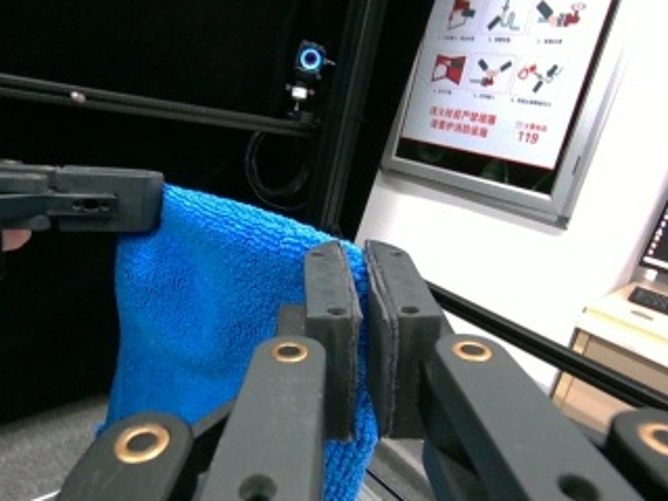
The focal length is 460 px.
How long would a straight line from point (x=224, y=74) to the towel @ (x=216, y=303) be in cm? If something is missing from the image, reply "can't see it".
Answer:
Somewhere around 112.6 centimetres.
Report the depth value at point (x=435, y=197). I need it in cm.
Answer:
Depth: 144.8 centimetres.
